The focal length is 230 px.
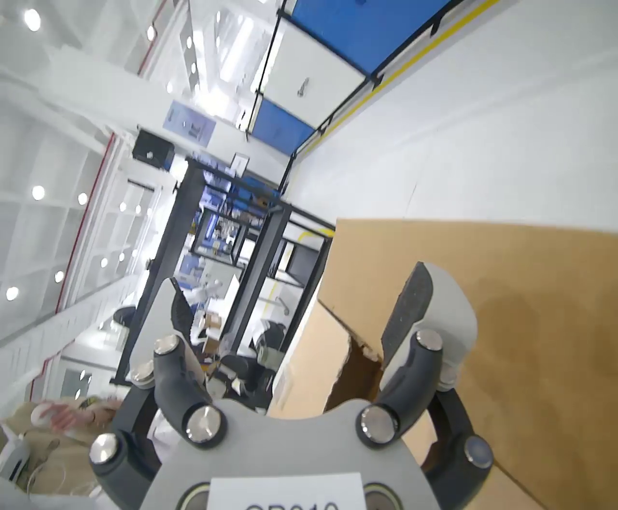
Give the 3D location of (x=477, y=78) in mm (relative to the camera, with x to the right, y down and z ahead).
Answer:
(980, -941, 1194)

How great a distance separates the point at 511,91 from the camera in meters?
0.97

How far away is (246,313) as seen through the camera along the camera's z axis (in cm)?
77.9

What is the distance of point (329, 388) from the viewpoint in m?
0.23

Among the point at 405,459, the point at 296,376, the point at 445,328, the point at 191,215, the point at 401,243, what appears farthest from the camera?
the point at 191,215

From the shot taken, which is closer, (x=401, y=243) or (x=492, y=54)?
(x=401, y=243)

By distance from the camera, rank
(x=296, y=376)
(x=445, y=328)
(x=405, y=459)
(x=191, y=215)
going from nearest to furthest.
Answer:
(x=405, y=459) → (x=445, y=328) → (x=296, y=376) → (x=191, y=215)

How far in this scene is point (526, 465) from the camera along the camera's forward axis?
0.09m

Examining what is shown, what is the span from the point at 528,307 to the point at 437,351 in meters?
0.08

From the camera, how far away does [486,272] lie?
12.7cm

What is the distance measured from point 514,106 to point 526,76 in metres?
0.16

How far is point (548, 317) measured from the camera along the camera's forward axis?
9.6 centimetres

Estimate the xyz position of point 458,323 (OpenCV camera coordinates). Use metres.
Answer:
(0.051, 0.025, 0.074)

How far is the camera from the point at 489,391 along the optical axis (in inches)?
4.36

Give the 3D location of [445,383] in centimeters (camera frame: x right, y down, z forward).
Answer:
(4.8, 4.5, 7.4)

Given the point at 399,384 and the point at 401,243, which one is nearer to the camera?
the point at 399,384

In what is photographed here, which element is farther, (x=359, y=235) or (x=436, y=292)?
(x=359, y=235)

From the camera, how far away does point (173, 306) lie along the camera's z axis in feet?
0.31

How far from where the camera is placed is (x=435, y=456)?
6.5 cm

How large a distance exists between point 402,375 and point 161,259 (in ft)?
2.54

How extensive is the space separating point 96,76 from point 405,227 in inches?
152.57

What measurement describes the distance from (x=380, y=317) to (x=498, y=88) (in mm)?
1496
